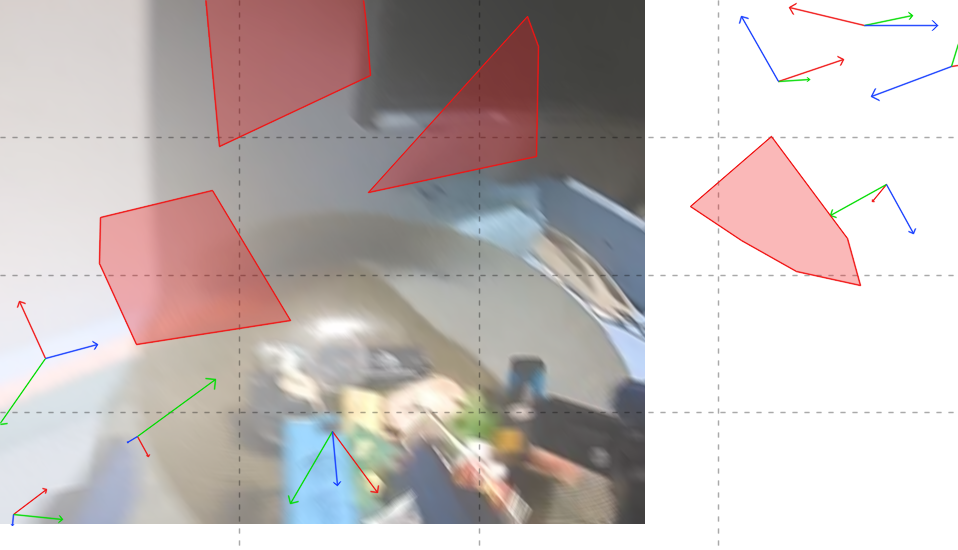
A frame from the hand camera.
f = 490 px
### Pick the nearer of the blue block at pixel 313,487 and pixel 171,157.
the blue block at pixel 313,487

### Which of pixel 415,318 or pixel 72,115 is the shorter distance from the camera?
pixel 72,115

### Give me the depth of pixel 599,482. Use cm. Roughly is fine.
19 cm

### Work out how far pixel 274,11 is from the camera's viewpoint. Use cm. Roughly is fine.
30 cm

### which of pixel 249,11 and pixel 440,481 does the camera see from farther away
pixel 249,11

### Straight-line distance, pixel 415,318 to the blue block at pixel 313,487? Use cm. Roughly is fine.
21 cm

